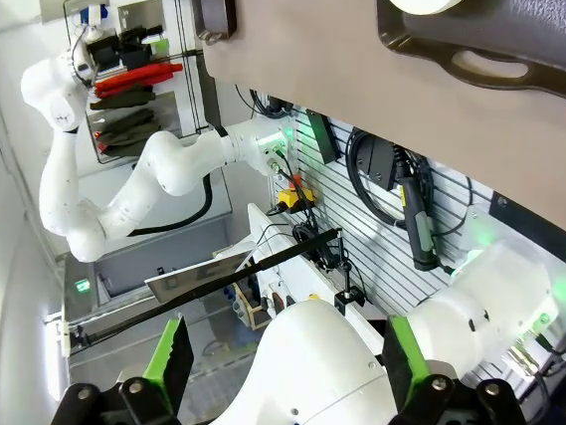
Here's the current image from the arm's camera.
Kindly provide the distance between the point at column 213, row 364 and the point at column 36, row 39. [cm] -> 433.2
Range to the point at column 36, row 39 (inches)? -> 111.4
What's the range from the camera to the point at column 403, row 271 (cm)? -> 78.4
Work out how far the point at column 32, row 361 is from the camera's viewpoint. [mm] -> 2773
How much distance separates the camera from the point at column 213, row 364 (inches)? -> 165.3
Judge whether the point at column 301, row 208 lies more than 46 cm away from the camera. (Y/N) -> Y
